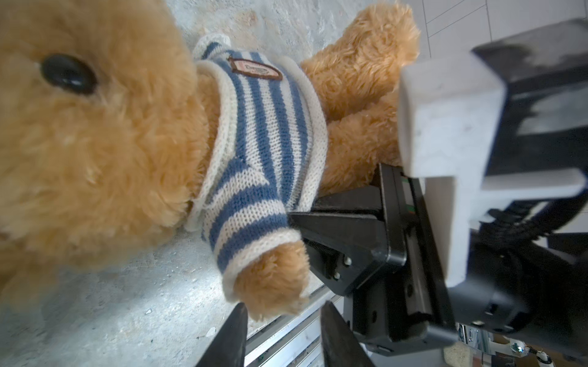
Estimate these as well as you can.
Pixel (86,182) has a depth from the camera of 7.0 centimeters.
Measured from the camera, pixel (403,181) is 13.5 centimeters away.
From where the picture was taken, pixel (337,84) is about 16.2 centimeters away.
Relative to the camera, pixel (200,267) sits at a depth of 17.7 centimeters.
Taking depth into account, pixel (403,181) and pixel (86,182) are 16.0 centimeters apart.
